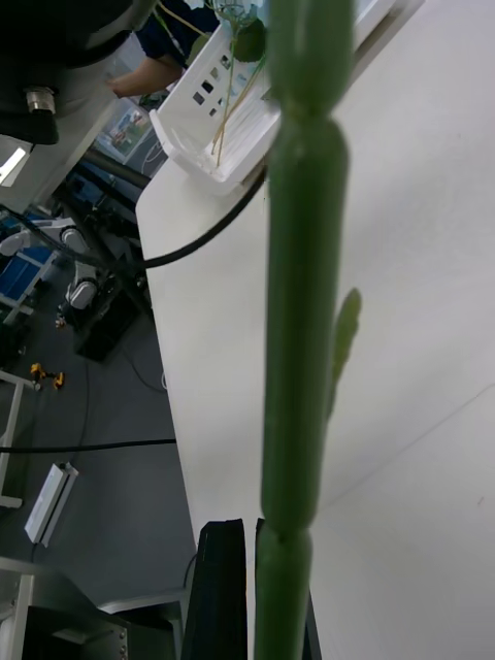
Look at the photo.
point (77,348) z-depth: 253.7 cm
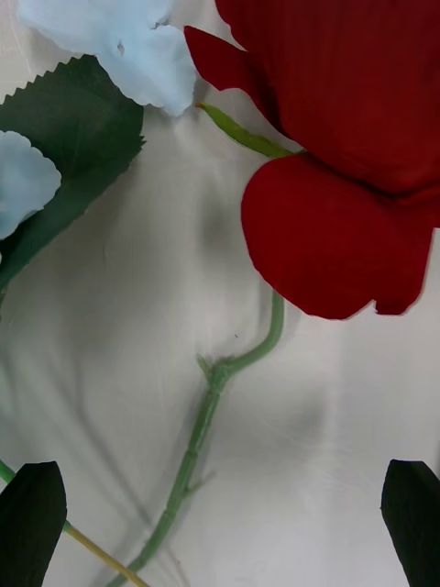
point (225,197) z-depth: 11.7 cm
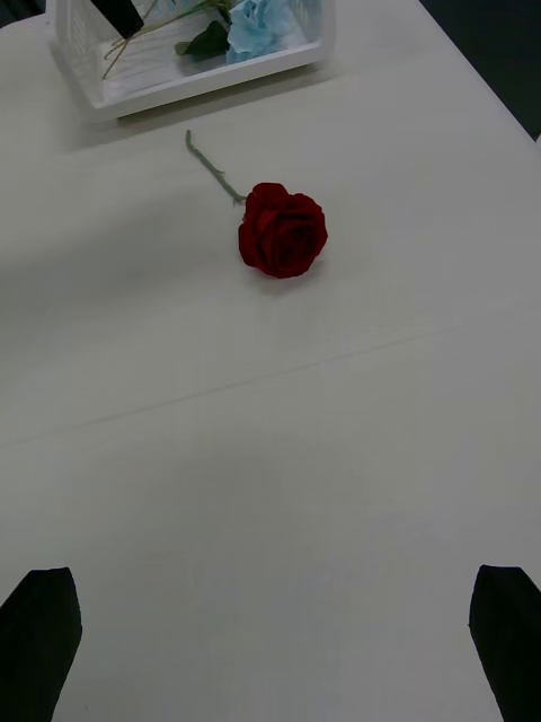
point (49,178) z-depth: 59.9 cm
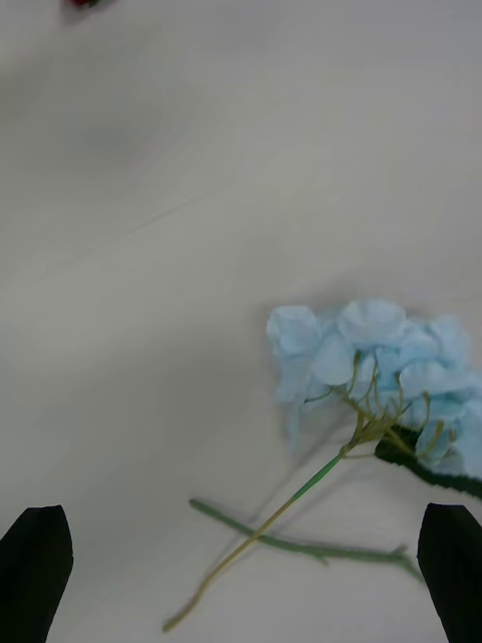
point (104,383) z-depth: 36.5 cm
